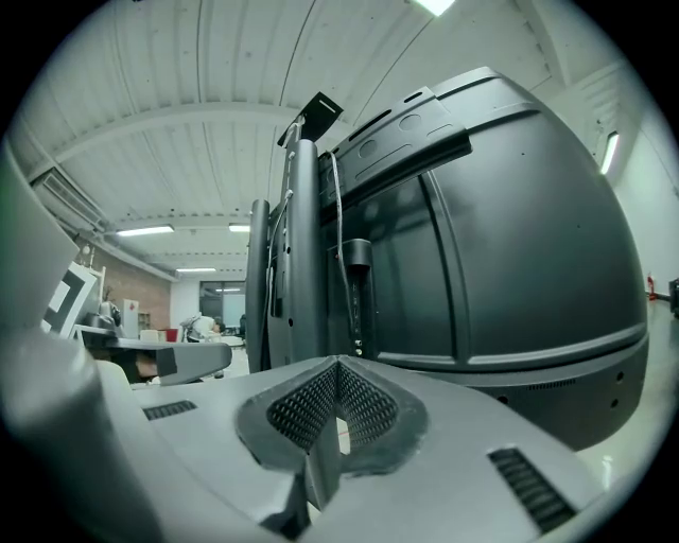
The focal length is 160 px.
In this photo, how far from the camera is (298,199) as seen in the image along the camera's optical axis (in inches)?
8.10

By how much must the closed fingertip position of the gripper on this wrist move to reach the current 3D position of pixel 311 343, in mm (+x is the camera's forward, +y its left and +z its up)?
(60, 24, -18)

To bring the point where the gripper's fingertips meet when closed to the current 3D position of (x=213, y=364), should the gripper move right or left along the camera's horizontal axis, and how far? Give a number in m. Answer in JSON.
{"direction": "left", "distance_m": 0.106}

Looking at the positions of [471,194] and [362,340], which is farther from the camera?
[362,340]

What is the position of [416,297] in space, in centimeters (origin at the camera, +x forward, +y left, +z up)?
(20.5, -10.4, -2.6)

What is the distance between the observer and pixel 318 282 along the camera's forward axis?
0.630ft

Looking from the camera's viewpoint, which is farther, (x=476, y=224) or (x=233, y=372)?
(x=233, y=372)

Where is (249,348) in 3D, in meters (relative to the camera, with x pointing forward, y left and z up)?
(0.303, 0.194, -0.151)

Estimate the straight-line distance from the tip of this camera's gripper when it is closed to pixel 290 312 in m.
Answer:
0.089

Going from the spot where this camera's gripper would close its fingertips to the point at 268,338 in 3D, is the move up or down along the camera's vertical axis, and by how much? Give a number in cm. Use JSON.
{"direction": "down", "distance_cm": 8.8}

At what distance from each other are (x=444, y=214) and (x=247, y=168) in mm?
2261

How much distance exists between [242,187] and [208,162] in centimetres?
57.2

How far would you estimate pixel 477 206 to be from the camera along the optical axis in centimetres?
15.5

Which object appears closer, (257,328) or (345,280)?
(345,280)

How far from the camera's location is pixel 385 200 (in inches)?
10.16

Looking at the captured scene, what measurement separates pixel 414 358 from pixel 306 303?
160 mm

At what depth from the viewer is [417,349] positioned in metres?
0.192

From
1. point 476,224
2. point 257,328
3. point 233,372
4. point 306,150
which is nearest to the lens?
point 476,224

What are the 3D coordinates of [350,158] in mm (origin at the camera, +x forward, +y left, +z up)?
(206, -16, 178)

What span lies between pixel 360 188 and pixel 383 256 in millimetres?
110

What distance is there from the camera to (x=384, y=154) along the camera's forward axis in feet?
0.538

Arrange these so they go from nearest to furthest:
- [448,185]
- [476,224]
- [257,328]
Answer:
1. [476,224]
2. [448,185]
3. [257,328]

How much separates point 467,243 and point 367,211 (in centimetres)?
17.9

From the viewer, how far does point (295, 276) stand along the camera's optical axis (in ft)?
0.608

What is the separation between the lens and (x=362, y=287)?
0.862 feet

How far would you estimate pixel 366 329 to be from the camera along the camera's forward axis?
9.60 inches

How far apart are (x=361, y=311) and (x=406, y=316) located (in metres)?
0.073
